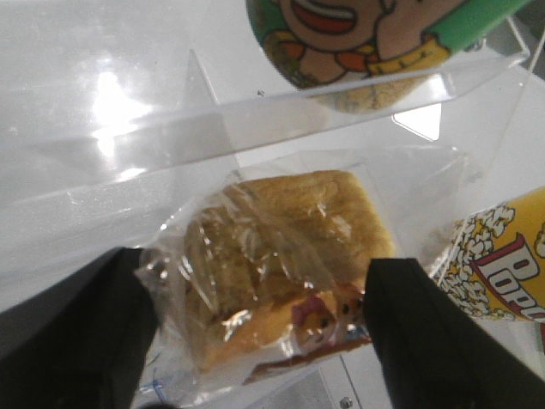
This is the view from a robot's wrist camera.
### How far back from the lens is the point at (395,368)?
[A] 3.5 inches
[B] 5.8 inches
A

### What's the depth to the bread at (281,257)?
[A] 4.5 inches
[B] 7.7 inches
A

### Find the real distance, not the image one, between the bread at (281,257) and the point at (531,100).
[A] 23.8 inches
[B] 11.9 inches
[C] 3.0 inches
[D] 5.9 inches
A

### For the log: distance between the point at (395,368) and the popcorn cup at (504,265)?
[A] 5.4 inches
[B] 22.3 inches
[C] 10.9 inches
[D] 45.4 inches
C

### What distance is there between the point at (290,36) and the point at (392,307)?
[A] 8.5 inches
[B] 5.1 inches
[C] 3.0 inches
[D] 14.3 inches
C

